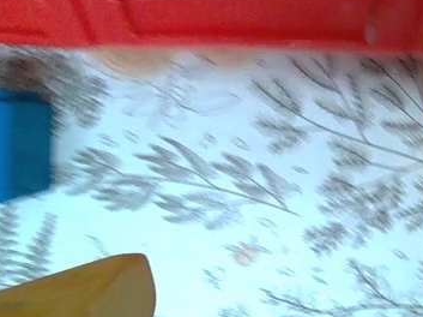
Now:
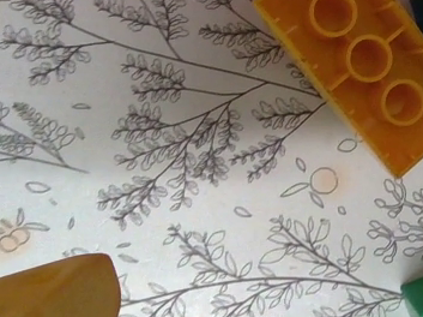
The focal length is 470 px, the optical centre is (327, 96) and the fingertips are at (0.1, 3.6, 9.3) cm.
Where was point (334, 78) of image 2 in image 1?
out of view
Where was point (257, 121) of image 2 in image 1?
[416, 190]
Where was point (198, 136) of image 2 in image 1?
[375, 197]
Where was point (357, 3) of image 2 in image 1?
out of view
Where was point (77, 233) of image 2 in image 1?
[287, 258]
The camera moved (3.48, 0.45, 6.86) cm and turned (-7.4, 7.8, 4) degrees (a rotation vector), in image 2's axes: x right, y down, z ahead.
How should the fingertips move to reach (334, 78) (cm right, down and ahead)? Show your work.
Same point in image 1: out of view, so can't triangulate
Depth: about 13.0 cm
Right of the camera = (x - centre x) * depth / focal length = (334 - 327) * 13.0 / 470 = 0.2 cm
Down from the camera = (y - centre y) * depth / focal length = (78 - 96) * 13.0 / 470 = -0.5 cm
Offset = (right, down, depth) - fingertips = (0.2, -0.5, 13.0) - (0.1, 3.6, 9.3) = (0.1, -4.1, 3.7) cm
Would the fingertips close on that exact spot? no
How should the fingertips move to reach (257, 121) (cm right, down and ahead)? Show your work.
Same point in image 1: (416, 190)
Lens distortion: small
Corrected for the turn = (416, 190) rotated by (7.4, -7.8, -4) degrees = (354, 123)
Shift in x = 354 - 257 = 97 px
Pixels from centre = 354 - 327 = 27 px
Depth = (focal length * move right - pixels from centre * move ahead) / shift = (470 * 3.48 - 27 * 6.86) / 97 = (1635.6 - 185.22) / 97 = 1450.38 / 97 = 15.0 cm
Right of the camera = (x - centre x) * depth / focal length = (257 - 327) * 15.0 / 470 = -2.2 cm
Down from the camera = (y - centre y) * depth / focal length = (121 - 96) * 15.0 / 470 = 0.8 cm
Offset = (right, down, depth) - fingertips = (-2.2, 0.8, 15.0) - (0.1, 3.6, 9.3) = (-2.3, -2.8, 5.7) cm
Would the fingertips close on that exact spot? no
